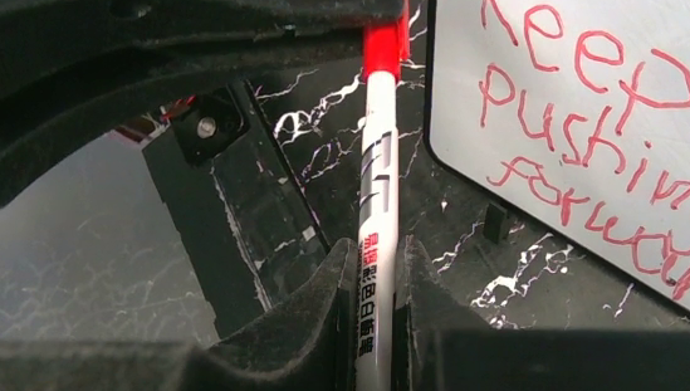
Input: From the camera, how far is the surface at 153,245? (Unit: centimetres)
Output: 52.2 centimetres or so.
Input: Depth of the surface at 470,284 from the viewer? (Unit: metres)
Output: It's roughly 0.383 metres from the lens.
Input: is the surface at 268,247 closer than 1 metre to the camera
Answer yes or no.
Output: Yes
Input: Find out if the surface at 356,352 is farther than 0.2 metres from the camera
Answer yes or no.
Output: No
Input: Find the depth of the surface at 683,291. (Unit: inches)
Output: 11.4 inches, roughly.
